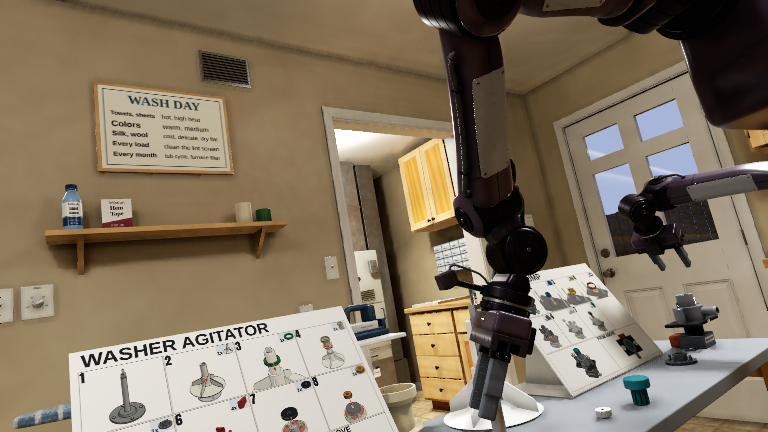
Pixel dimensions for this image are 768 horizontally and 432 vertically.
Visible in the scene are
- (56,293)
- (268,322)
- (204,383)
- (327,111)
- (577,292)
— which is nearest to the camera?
(204,383)

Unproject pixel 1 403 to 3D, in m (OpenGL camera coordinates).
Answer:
(-1.237, -0.607, -1.442)

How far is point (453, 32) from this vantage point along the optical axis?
45.1 centimetres

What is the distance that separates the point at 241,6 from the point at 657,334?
3079mm

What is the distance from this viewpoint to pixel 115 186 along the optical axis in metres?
1.785

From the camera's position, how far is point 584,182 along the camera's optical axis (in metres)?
3.229

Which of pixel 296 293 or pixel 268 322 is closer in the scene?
pixel 268 322

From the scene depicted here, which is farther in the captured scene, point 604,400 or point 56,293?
point 56,293

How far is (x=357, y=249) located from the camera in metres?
4.337

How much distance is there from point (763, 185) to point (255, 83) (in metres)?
2.053

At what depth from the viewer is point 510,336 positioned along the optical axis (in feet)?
1.799

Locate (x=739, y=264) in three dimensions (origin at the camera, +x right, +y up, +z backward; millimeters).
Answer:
(1999, -273, -2507)

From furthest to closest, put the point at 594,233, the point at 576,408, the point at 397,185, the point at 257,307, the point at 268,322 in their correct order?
the point at 397,185 → the point at 594,233 → the point at 257,307 → the point at 576,408 → the point at 268,322

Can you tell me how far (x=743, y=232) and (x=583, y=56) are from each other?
1507mm

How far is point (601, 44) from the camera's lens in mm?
3014

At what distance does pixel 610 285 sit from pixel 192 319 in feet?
8.801

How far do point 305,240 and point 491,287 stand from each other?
1697 millimetres

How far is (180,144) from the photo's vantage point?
76.98 inches

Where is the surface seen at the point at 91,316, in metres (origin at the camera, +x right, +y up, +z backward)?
(-1.072, -0.368, -1.635)

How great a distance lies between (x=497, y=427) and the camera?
675mm

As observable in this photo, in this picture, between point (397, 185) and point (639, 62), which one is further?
point (397, 185)

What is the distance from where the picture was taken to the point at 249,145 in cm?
215.8

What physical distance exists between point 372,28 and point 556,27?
1.158 meters
